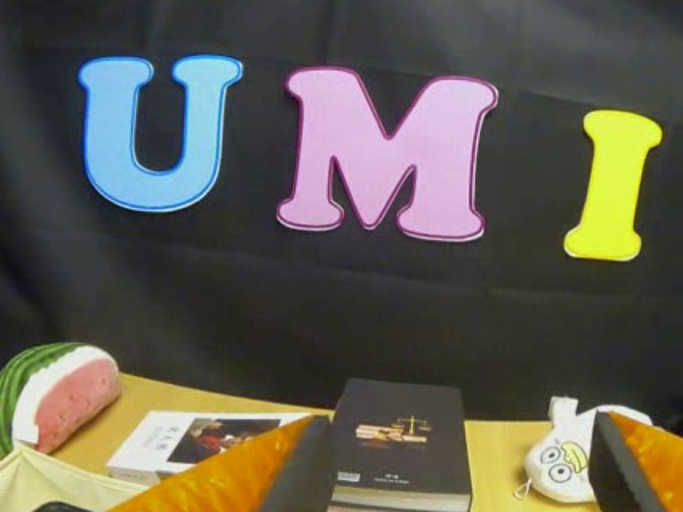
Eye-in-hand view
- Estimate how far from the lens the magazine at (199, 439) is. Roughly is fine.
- Close to 64 centimeters.
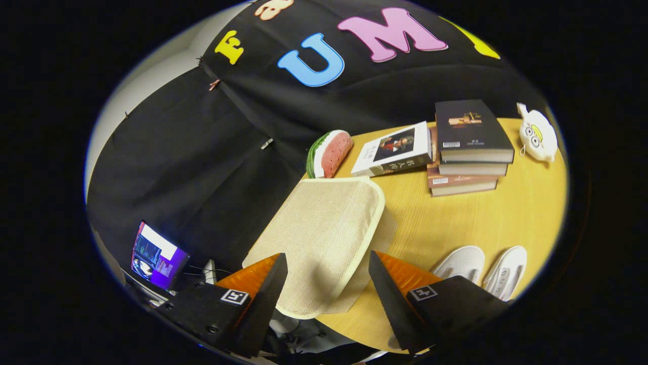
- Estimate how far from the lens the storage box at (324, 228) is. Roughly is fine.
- Close to 24 centimeters.
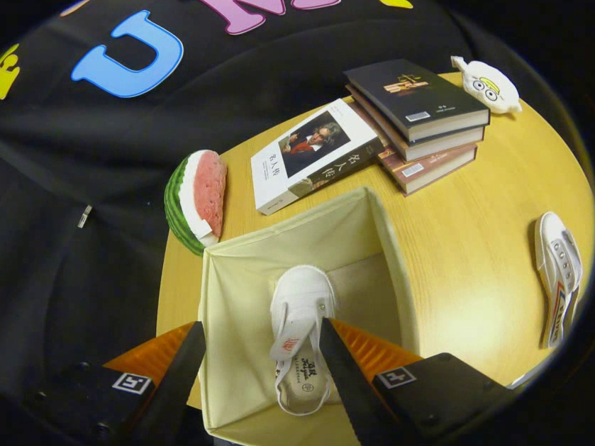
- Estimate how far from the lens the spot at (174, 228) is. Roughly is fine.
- Close to 47 centimeters.
